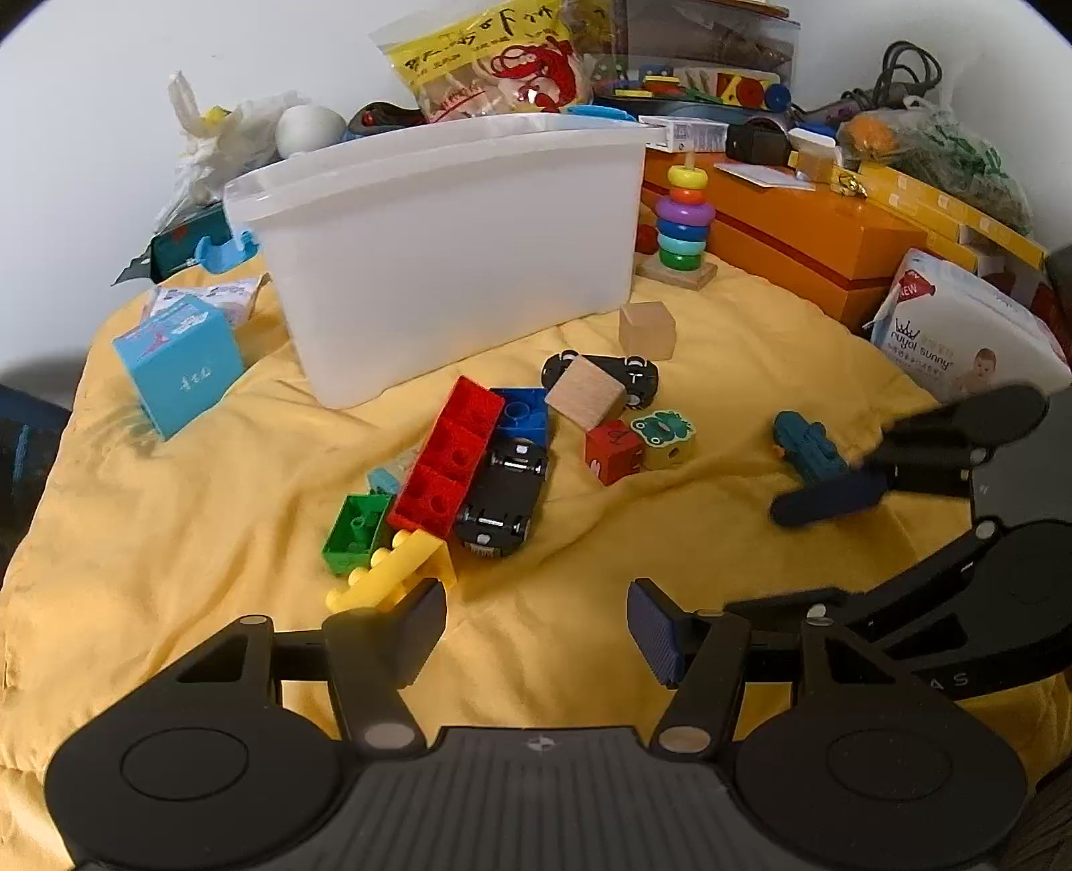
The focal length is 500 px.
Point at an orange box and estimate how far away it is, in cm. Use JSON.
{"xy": [828, 246], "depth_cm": 31.6}
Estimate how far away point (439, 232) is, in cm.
24.0
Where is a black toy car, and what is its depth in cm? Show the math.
Pixel: (493, 521)
Endpoints: (471, 486), (534, 507)
Size in the image = √((534 − 471)² + (507 − 486)²) = 66 px
Physical size ≈ 2.9 cm
Depth = focal length × physical size / size in the image = 500 × 2.9 / 66 = 22.0 cm
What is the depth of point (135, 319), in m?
0.341
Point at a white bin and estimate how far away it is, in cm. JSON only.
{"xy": [419, 249], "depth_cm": 24.1}
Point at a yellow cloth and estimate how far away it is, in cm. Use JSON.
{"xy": [151, 543], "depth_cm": 20.2}
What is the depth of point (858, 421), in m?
0.251
